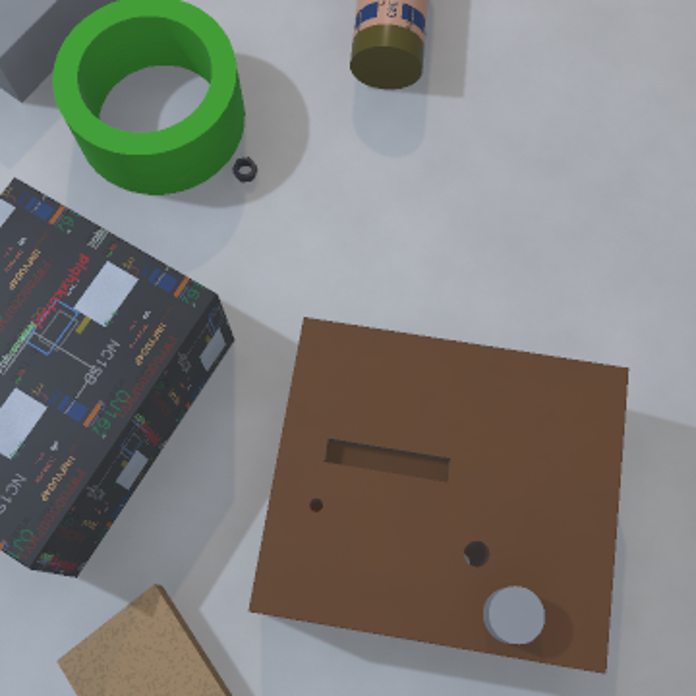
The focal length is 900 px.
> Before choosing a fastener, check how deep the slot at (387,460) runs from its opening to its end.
0.9 cm
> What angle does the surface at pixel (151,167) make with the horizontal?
90°
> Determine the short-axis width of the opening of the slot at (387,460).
1.1 cm
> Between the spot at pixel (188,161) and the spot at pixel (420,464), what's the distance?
21.9 cm
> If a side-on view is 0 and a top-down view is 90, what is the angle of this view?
73°
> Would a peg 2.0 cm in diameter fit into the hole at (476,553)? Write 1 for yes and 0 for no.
0
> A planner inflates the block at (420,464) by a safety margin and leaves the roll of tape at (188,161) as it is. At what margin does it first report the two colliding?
12.6 cm
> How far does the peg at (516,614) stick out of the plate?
1.7 cm
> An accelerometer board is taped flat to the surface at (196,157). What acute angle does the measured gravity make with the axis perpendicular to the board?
90°
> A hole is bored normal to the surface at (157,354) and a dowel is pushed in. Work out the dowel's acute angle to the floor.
90°
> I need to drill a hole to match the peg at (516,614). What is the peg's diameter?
2.4 cm
